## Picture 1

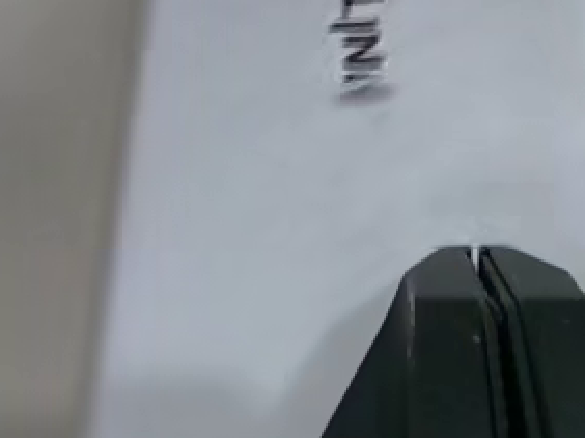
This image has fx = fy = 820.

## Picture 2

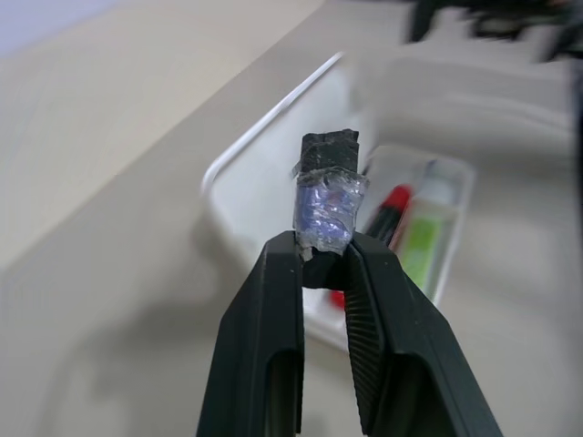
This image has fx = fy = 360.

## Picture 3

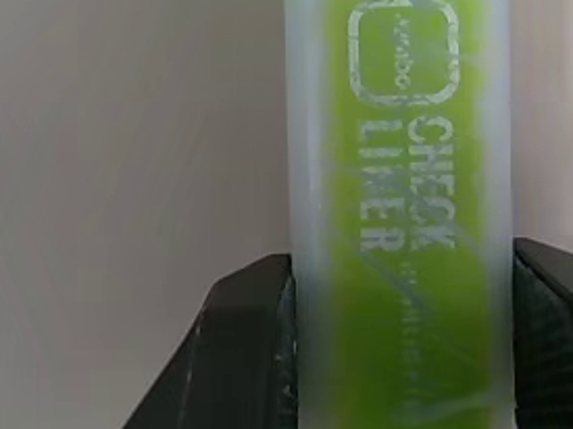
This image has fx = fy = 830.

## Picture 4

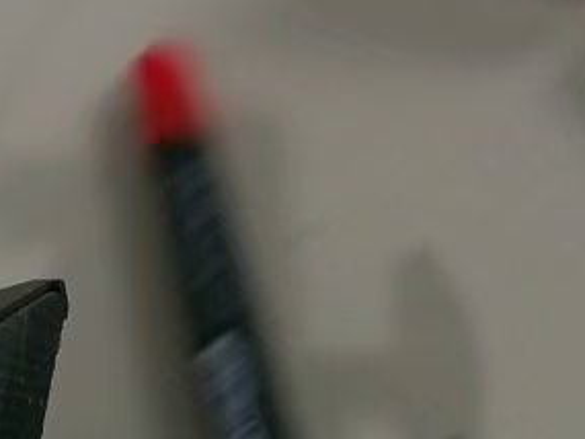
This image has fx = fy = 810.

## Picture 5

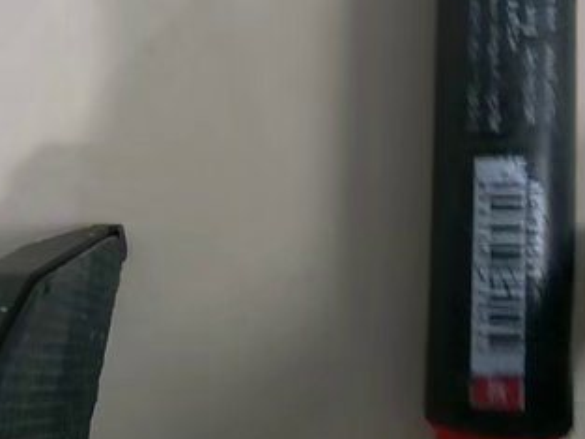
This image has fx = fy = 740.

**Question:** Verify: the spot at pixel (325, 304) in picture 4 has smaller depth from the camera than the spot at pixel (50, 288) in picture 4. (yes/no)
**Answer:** no

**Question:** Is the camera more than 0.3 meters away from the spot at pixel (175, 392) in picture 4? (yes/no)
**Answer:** no

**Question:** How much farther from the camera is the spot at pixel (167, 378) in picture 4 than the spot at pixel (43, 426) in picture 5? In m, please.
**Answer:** 0.107 meters

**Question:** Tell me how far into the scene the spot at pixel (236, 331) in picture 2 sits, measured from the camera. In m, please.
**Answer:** approx. 0.064 meters

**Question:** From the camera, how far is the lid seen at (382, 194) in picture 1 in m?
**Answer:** approx. 0.112 meters

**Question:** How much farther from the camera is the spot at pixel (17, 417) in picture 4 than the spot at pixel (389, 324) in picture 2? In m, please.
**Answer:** 0.021 meters

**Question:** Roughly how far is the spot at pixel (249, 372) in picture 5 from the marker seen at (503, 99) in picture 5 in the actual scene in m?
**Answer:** approx. 0.050 meters

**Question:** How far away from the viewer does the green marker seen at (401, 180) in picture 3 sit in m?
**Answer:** approx. 0.080 meters

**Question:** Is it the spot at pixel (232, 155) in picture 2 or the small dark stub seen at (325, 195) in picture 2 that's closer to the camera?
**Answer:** the small dark stub seen at (325, 195) in picture 2

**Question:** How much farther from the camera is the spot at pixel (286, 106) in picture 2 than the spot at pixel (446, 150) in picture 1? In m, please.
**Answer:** 0.112 meters

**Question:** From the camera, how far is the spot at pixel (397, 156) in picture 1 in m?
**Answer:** approx. 0.114 meters

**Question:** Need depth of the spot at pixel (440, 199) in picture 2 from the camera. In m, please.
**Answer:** approx. 0.287 meters

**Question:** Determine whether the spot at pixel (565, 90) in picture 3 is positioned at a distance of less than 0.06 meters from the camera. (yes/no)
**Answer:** no

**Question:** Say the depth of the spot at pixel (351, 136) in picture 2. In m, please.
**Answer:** approx. 0.113 meters

